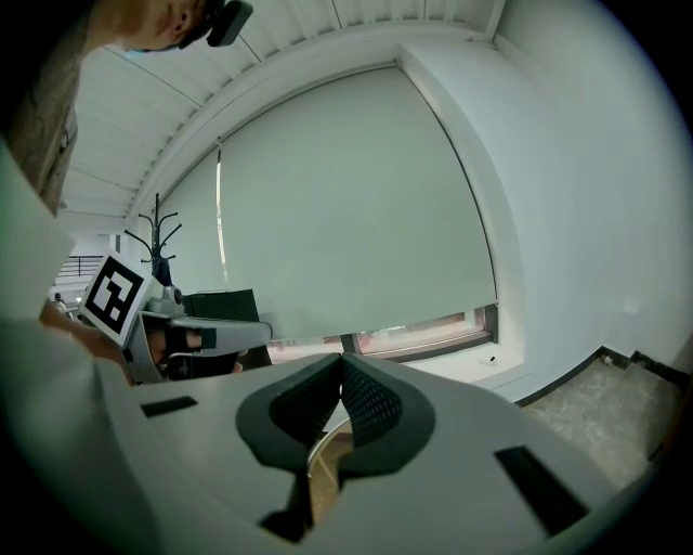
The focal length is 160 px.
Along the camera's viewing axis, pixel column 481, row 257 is 71.8 centimetres out.
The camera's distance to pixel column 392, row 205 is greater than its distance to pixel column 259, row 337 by 67.0 centimetres.
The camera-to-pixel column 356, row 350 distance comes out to 97.3 centimetres.
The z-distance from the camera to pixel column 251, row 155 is 101.2 centimetres.
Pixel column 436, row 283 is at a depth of 78.2 centimetres.
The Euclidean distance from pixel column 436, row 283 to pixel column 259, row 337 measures 84.6 centimetres.
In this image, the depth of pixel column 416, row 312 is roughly 81.3 centimetres.
